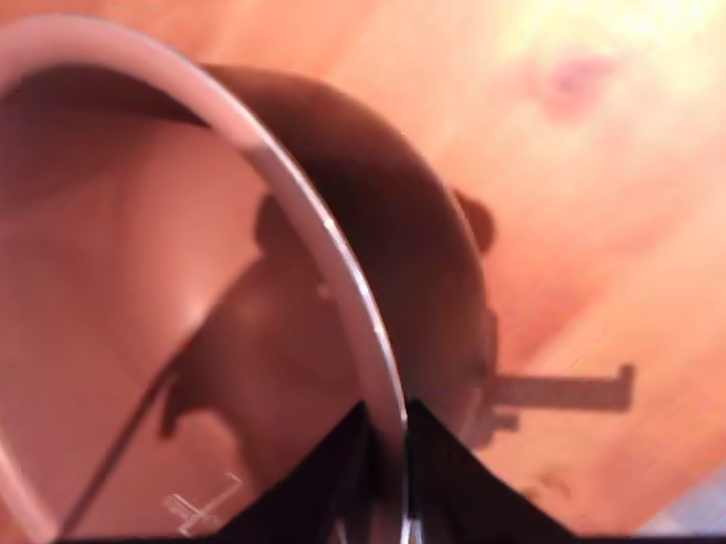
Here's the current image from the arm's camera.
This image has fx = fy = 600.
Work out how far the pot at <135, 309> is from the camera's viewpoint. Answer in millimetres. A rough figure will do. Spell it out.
Two hundred thirty millimetres
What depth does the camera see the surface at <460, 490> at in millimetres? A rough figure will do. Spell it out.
Ninety millimetres
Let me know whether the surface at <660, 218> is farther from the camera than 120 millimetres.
Yes
